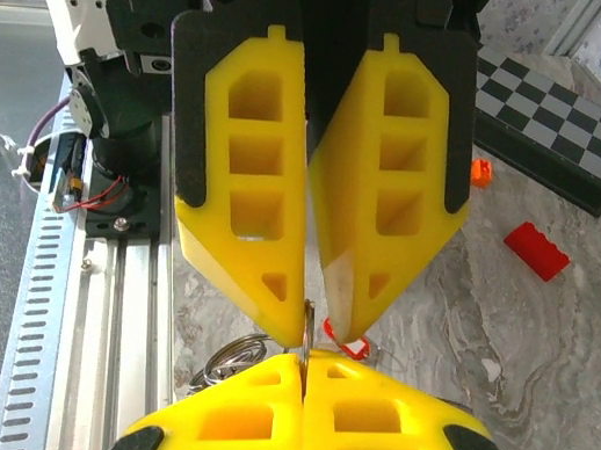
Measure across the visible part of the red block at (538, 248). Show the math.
Physical span ≈ 3.3 cm
Edge pixels: (526, 261), (547, 240)
Span in the image = √((547 - 526)² + (261 - 240)²) = 30 px
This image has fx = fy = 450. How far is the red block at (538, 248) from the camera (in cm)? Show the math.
Distance = focal length × physical span / span in the image = 450 × 3.3 / 30 = 49.5 cm
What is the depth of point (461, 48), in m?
0.100
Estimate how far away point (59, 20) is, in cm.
35.9
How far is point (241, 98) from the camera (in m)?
0.095
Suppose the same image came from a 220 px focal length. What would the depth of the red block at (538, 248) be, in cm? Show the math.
Distance = focal length × physical span / span in the image = 220 × 3.3 / 30 = 24.2 cm
